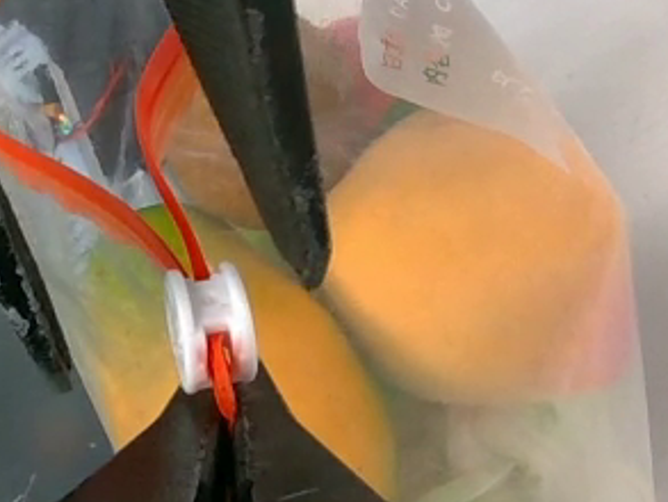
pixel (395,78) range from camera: 0.239 meters
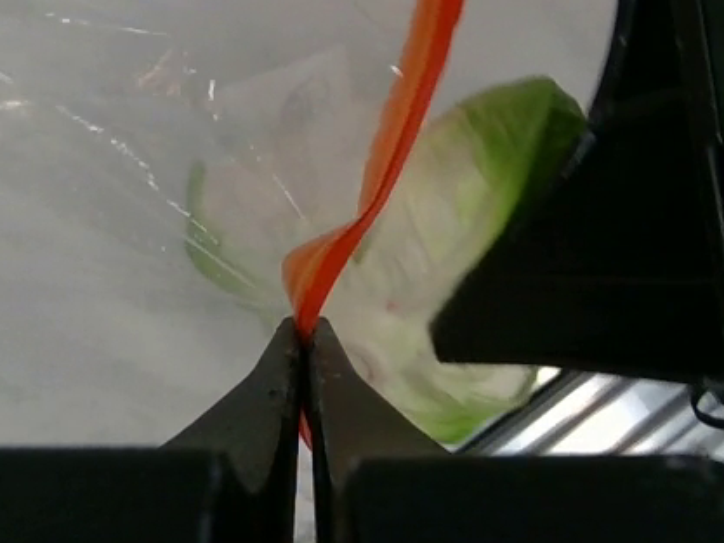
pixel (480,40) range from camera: 0.405 meters
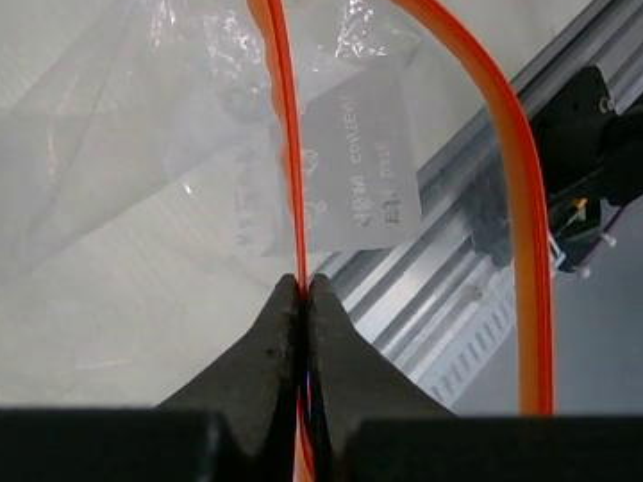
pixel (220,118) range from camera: 0.377 meters
